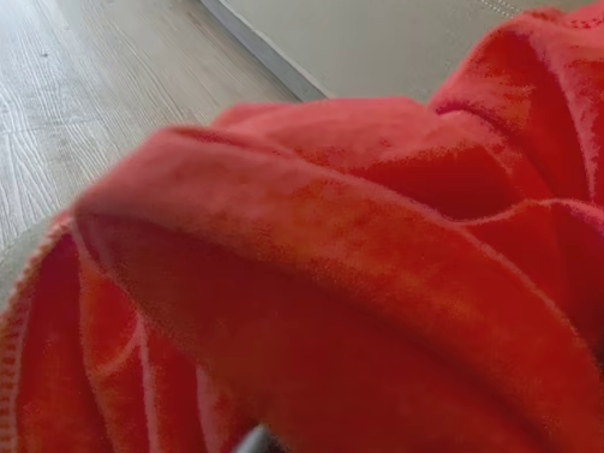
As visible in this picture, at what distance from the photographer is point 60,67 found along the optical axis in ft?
3.95

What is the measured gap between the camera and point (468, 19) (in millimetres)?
541

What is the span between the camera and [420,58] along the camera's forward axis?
2.059 ft

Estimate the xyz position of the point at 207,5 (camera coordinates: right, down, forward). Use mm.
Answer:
(-183, -448, 1308)

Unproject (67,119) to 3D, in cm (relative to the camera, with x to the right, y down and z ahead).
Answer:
(-34.5, -16.4, 105.0)

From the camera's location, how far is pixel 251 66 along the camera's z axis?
3.953 feet

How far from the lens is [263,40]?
3.357ft

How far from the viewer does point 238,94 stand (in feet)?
3.65

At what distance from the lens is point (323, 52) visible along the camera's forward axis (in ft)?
2.73

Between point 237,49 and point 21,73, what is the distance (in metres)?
0.36

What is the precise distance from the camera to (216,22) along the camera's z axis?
4.560 ft

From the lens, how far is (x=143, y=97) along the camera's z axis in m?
1.10

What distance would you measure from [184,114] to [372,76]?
0.42m

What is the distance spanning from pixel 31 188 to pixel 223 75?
1.333 ft

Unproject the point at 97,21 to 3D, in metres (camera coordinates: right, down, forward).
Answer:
(-0.404, -0.424, 1.389)
